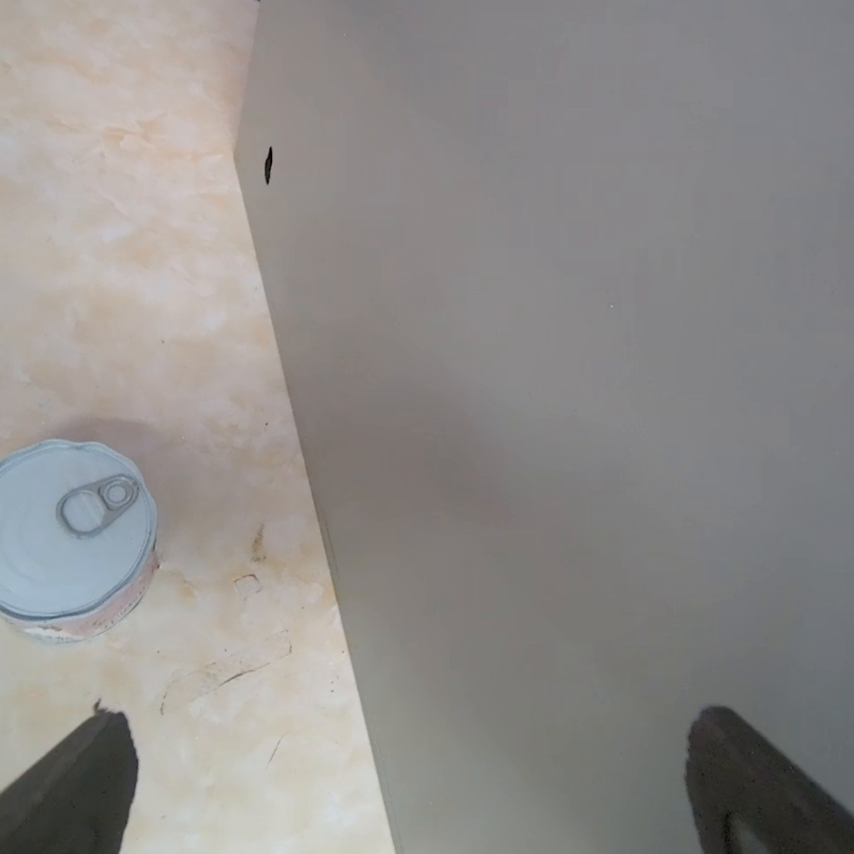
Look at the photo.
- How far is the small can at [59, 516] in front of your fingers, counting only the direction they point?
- roughly 144mm
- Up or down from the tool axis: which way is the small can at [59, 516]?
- down
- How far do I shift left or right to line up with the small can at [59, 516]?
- left 144mm
